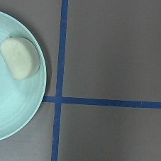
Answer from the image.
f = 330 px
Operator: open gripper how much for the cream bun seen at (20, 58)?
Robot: 5.0 cm
